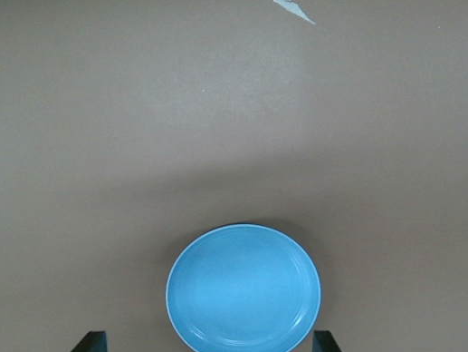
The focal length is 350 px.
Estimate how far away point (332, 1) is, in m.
0.400
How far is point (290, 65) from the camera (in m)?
0.415
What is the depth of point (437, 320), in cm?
48.7
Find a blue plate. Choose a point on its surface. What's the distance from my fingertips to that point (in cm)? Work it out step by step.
Where the fingertips would meet: pixel (210, 339), depth ≈ 16.4 cm
Blue plate: pixel (243, 292), depth ≈ 47.0 cm
Forward = object depth − fingertip depth = 47.0 − 16.4 = 30.6 cm
Right of the fingertips ≈ 2.4 cm
Down from the fingertips ≈ 5.3 cm
Straight-line distance = √(forward² + right² + down²) = √(30.6² + 2.4² + 5.3²) = 31.1 cm
